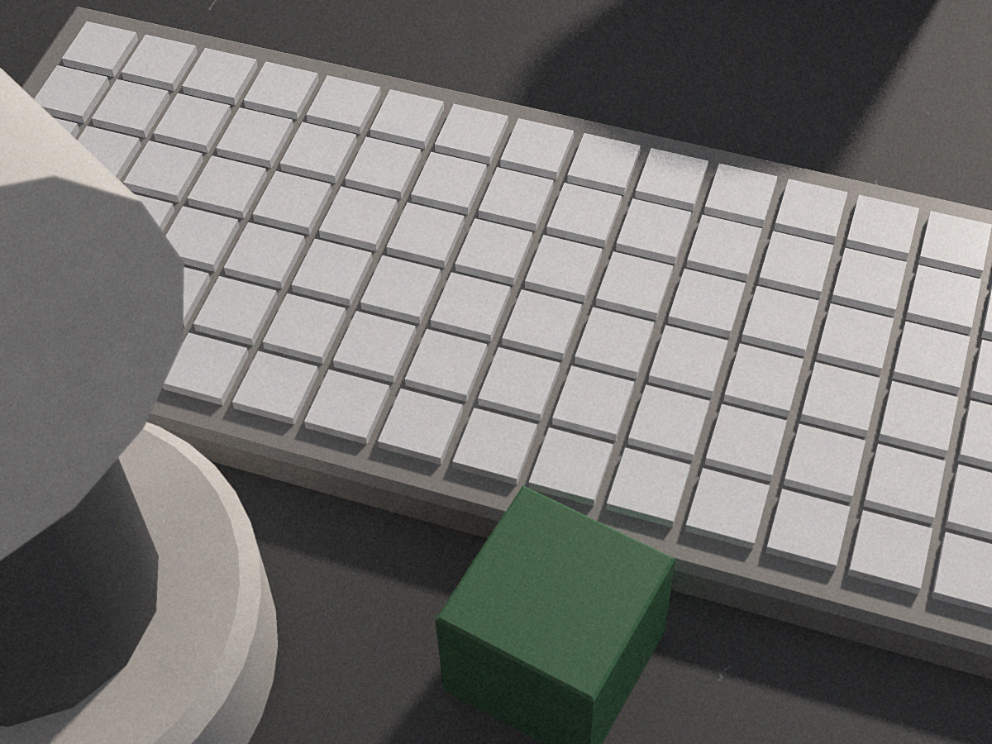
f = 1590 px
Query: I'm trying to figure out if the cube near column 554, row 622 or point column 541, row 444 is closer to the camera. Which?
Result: The cube near column 554, row 622, I think.
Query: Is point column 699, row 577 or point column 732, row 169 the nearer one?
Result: That's point column 699, row 577.
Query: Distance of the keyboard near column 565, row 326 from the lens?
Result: The keyboard near column 565, row 326 sits about 0.399 m away.
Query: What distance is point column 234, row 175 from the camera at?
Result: 0.430 m or so.
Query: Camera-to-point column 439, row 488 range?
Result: I'd say 0.376 m.
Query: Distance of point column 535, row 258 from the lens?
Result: I'd say 0.412 m.
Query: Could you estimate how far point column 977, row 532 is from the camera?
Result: Point column 977, row 532 sits about 0.365 m away.
